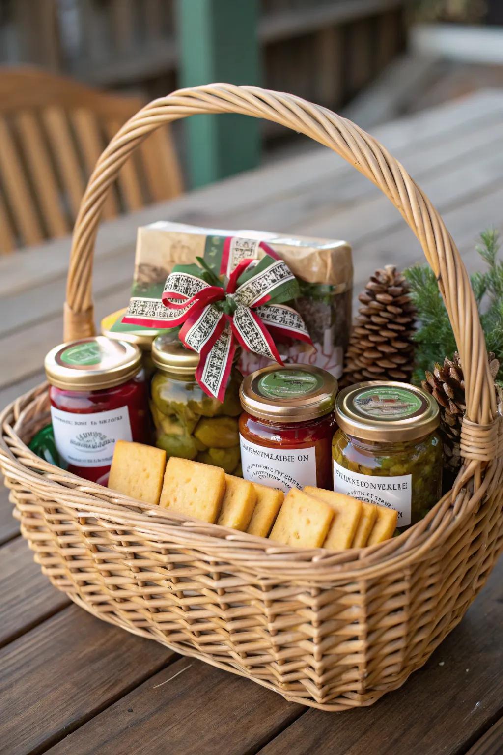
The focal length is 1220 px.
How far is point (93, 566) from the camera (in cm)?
85.8
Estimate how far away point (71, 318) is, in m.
0.982
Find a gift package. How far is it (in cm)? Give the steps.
Location: (239, 246)
Edge pixels: (137, 242), (350, 312)
Size in pixels = sqrt((350 - 137)^2 + (312 - 242)^2) = 224 px
Physical size: about 17.5 cm
Distance from the camera = focal length * physical size / size in pixels = 1220 * 17.5 / 224 = 95.3 cm
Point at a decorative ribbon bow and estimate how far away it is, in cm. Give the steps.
Location: (225, 313)
Edge pixels: (123, 321), (296, 312)
Size in pixels = sqrt((296 - 123)^2 + (321 - 312)^2) = 173 px
Physical size: about 12.9 cm
Distance from the camera = focal length * physical size / size in pixels = 1220 * 12.9 / 173 = 91.0 cm
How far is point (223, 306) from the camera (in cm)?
91.7
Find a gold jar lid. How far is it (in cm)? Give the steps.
Location: (386, 411)
Edge pixels: (335, 408), (439, 415)
Size in pixels = sqrt((439 - 335)^2 + (415 - 408)^2) = 104 px
Physical size: about 6.9 cm
Distance from the camera = focal length * physical size / size in pixels = 1220 * 6.9 / 104 = 80.9 cm
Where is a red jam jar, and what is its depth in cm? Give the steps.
Location: (96, 402)
Edge pixels: (93, 481), (98, 336)
Size in pixels = sqrt((98 - 93)^2 + (481 - 336)^2) = 145 px
Physical size: about 10.7 cm
Distance from the camera = focal length * physical size / size in pixels = 1220 * 10.7 / 145 = 90.0 cm
